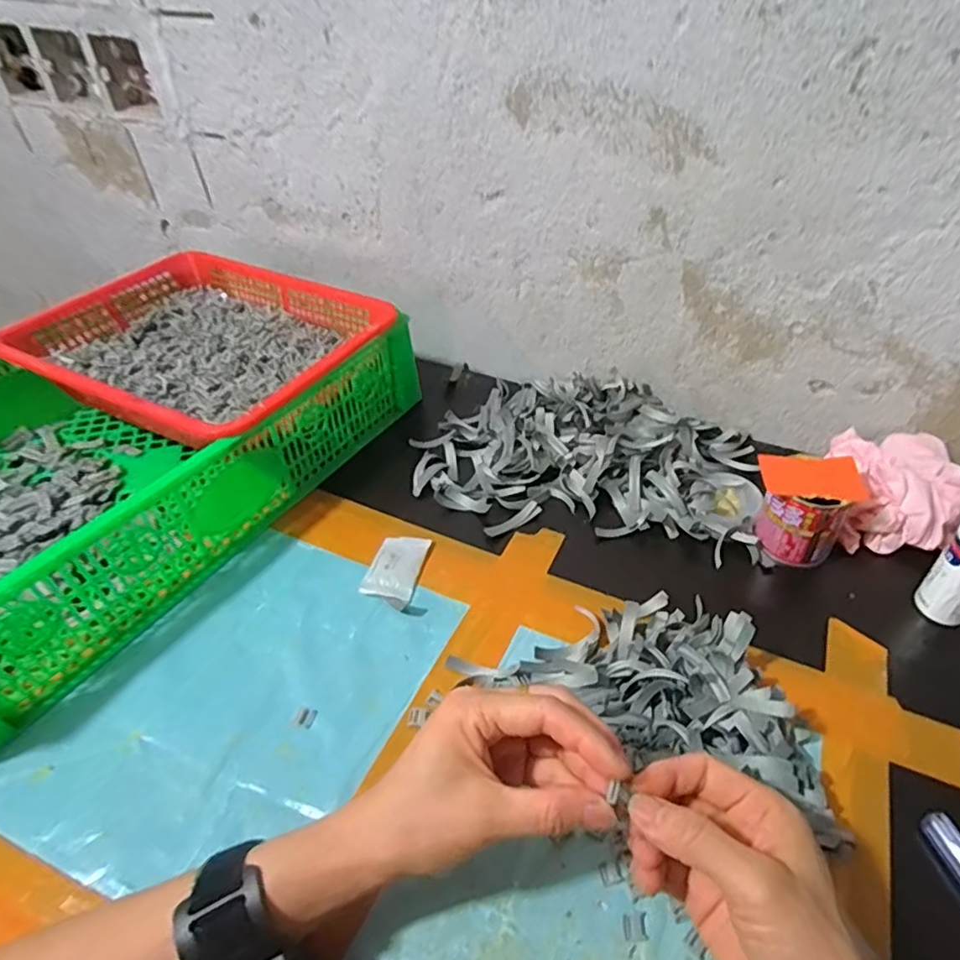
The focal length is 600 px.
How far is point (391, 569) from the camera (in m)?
0.482
